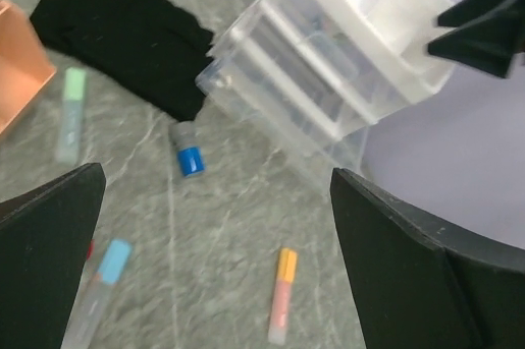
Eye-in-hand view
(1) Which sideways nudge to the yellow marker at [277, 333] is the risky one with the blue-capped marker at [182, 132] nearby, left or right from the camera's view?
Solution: Left.
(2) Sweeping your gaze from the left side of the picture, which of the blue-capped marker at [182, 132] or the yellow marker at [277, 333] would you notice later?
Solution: The yellow marker.
